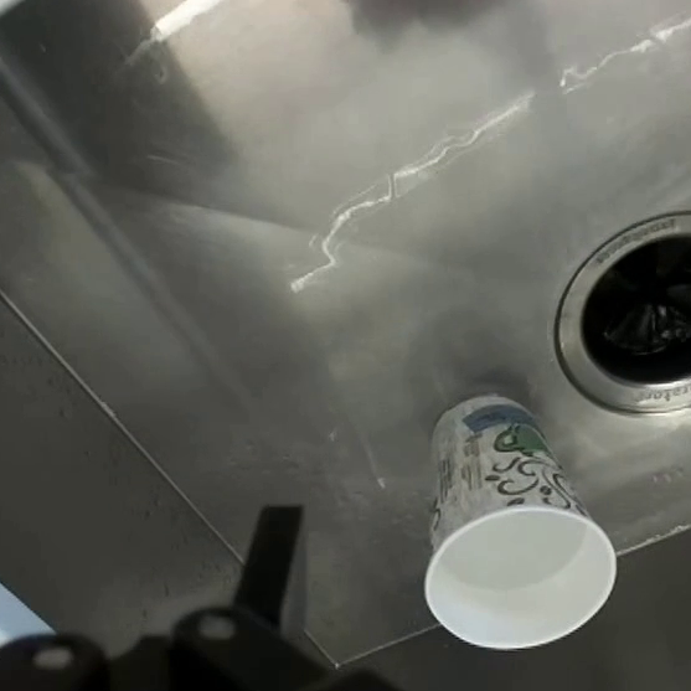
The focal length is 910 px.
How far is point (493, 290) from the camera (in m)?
0.453
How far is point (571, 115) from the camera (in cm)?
40.2
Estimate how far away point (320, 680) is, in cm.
9.8
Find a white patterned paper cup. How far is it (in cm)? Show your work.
Pixel: (520, 576)
Edge pixels: (434, 433), (558, 638)
Size in pixels = √((558 − 434)² + (638 − 433)²) = 240 px
Real size ≈ 12.1 cm
Distance = focal length × real size / size in pixels = 910 × 12.1 / 240 = 45.9 cm
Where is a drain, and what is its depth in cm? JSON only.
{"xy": [669, 315], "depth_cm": 47.3}
